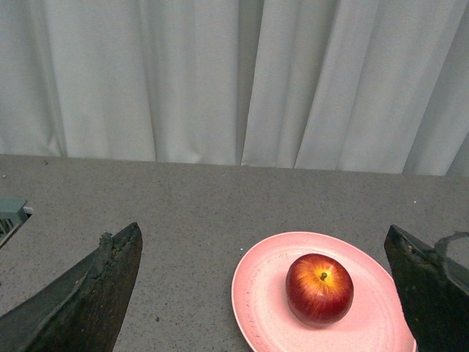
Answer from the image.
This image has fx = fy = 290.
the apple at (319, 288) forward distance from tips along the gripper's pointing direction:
14.8 centimeters.
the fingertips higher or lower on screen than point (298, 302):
Higher.
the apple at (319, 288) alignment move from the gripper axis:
Right by 8.8 centimeters, down by 20.7 centimeters.
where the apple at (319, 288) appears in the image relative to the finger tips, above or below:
Below.
